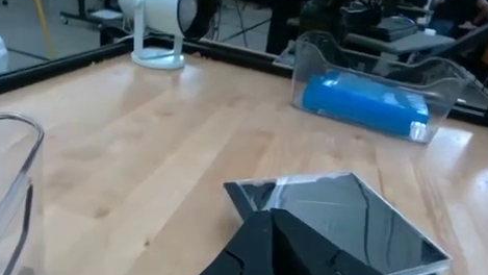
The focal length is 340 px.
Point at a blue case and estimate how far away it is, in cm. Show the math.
Location: (348, 97)
Edges: (307, 86), (428, 118)
Size in the image = sqrt((428 - 307)^2 + (118 - 86)^2) = 125 px
Actual size: about 18.6 cm
Distance = focal length * actual size / size in the image = 340 * 18.6 / 125 = 50.6 cm
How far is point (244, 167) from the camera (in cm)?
38.3
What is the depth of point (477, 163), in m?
0.489
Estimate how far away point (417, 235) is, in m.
0.267
